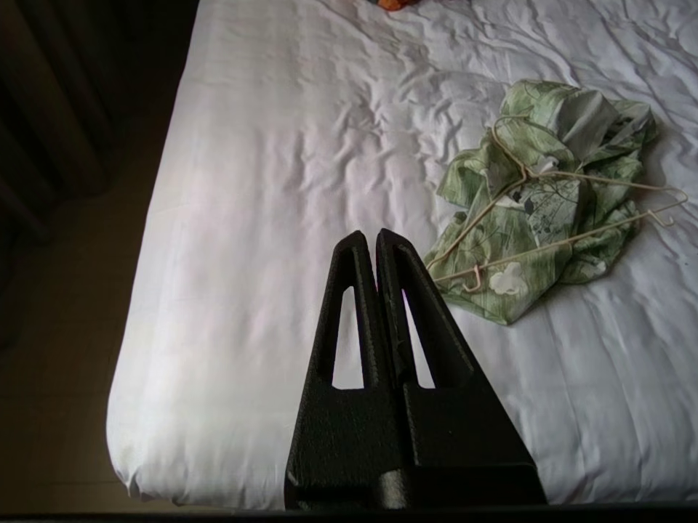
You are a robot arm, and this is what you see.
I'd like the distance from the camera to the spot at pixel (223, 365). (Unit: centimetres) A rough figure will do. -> 54 centimetres
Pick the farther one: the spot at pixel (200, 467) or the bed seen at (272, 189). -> The bed seen at (272, 189)
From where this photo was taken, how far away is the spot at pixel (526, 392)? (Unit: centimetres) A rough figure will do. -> 55 centimetres
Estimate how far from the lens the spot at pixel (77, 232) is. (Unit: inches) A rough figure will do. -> 55 inches
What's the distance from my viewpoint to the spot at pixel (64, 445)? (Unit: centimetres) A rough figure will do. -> 104 centimetres
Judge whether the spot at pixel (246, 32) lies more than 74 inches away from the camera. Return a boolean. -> False
